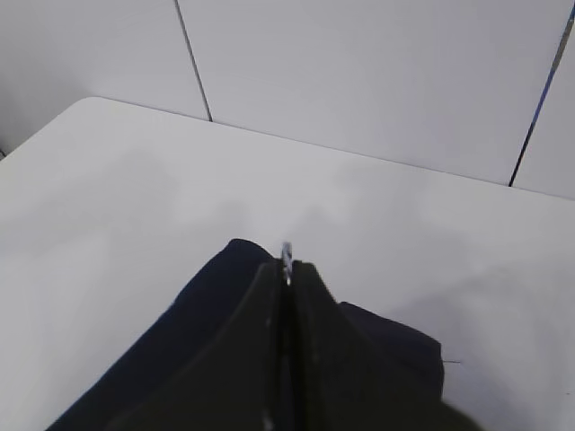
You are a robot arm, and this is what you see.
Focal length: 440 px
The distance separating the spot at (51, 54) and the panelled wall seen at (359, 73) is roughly 49.4 cm.
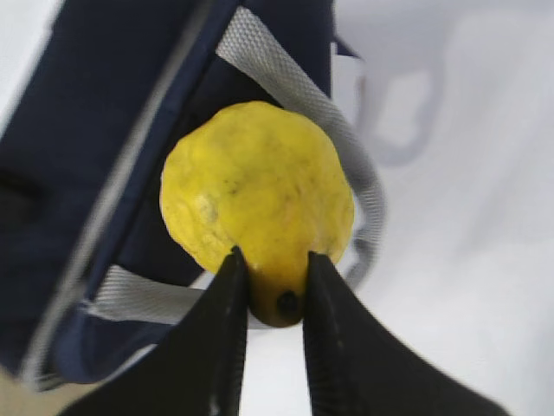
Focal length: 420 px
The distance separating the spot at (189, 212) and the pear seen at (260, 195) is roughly 2.3 cm.
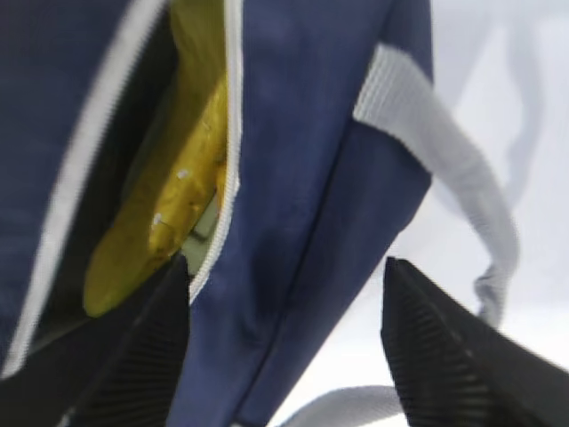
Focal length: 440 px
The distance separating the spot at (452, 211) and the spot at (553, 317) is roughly 8.1 cm.
